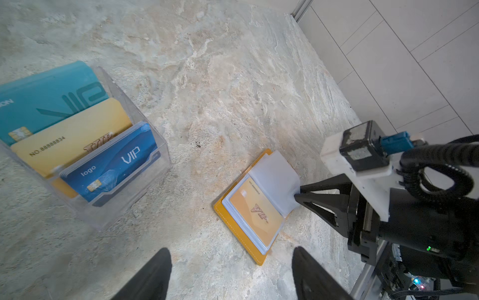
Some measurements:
Measured from the camera, the gold credit card at (256, 210) is 260mm away.
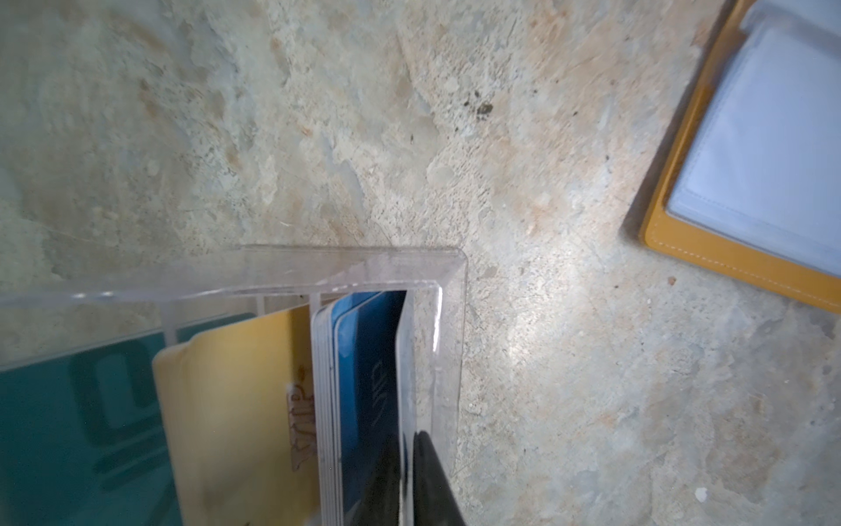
Measured from the camera, the teal card at (68, 432) is 67mm away.
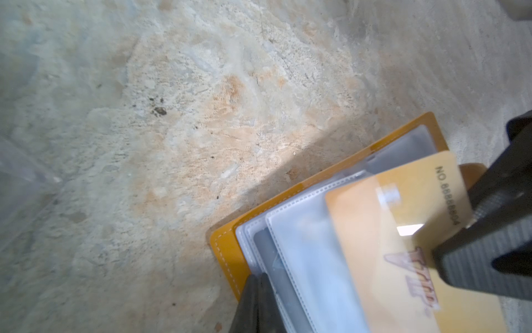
Measured from the camera, the gold card at (388, 230) is 85mm away.
